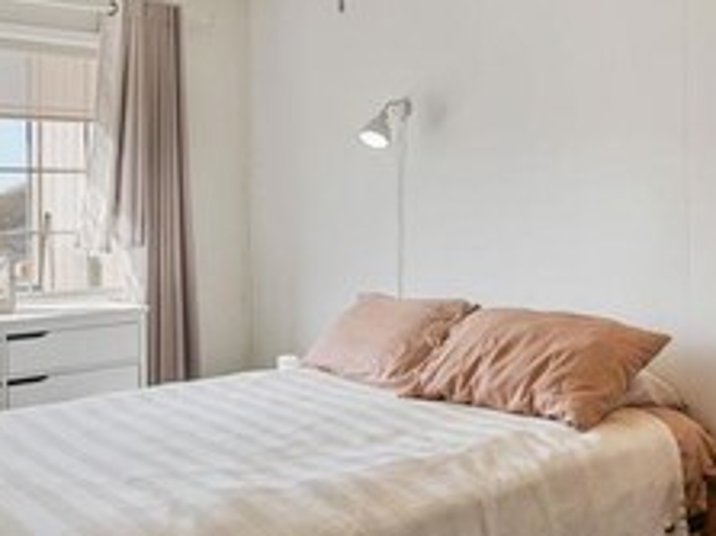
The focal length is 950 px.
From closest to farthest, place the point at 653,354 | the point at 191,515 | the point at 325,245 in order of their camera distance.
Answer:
the point at 191,515 → the point at 653,354 → the point at 325,245

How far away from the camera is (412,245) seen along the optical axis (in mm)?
3908

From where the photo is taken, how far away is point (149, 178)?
4.33 meters

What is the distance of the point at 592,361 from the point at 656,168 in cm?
70

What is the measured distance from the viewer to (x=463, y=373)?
9.81ft

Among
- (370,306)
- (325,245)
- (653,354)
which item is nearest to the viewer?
(653,354)

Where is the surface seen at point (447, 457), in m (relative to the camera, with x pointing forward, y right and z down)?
(2.33, 0.22, 0.46)

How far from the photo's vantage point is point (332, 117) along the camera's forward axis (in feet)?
14.1

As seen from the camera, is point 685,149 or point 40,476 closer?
point 40,476

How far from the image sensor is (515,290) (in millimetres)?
3501

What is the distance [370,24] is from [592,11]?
1.15m

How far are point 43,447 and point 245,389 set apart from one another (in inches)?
32.5

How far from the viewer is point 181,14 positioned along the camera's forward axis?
14.5 feet

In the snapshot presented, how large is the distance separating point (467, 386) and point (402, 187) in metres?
1.22

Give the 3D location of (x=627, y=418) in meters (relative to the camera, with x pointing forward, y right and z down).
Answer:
(2.73, 0.76, 0.42)

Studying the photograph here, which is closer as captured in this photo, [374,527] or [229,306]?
[374,527]

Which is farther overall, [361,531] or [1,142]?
[1,142]

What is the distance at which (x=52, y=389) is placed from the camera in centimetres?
385

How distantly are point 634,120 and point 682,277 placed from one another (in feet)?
1.76

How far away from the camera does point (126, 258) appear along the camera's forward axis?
445 cm

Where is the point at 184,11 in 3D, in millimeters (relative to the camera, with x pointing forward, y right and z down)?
(4498, -841, -1248)

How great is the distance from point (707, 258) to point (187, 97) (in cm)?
263

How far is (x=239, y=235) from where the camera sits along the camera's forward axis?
4771 millimetres
